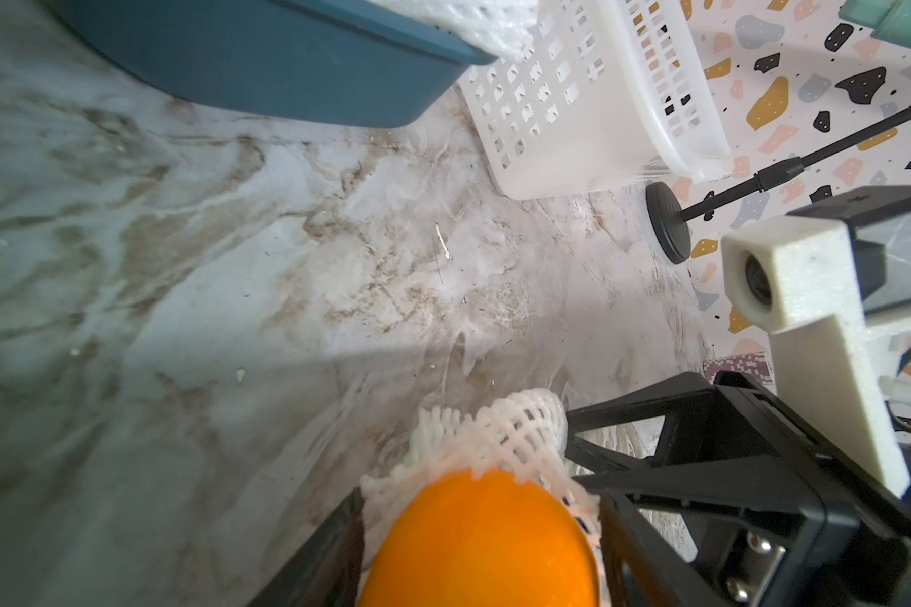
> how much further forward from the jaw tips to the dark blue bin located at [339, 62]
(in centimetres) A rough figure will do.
7 cm
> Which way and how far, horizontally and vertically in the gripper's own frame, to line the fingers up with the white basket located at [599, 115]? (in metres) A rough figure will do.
right 0.05 m; up 0.09 m
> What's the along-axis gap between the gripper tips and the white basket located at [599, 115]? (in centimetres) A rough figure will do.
11 cm
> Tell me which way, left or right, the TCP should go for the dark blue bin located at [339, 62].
left
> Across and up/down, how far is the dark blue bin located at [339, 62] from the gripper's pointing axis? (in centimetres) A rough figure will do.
left 5 cm; up 11 cm
